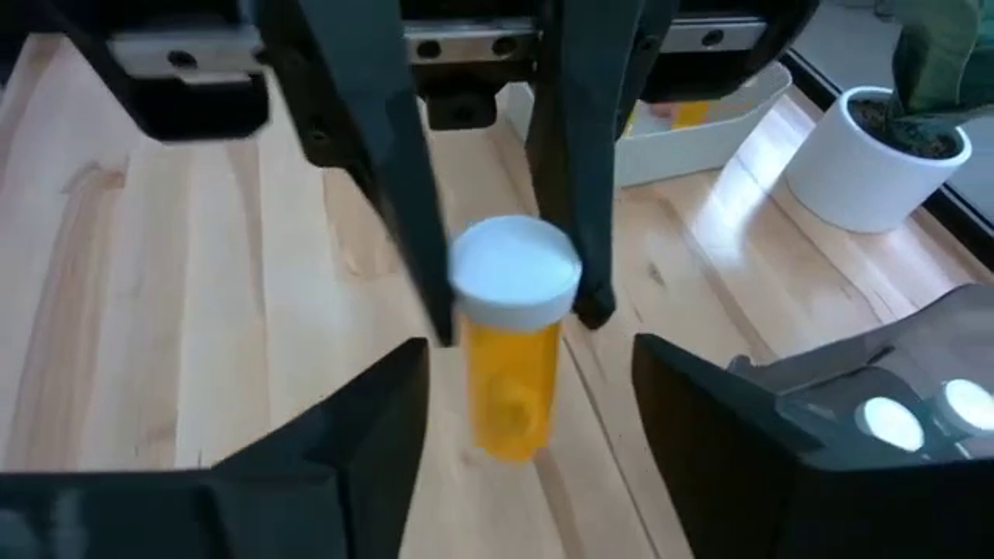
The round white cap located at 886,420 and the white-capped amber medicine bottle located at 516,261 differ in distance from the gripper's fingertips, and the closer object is the white-capped amber medicine bottle.
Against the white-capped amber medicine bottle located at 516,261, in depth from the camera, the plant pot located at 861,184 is farther.
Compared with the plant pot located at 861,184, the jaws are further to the left in the image.
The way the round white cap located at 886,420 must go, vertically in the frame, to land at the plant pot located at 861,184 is up.
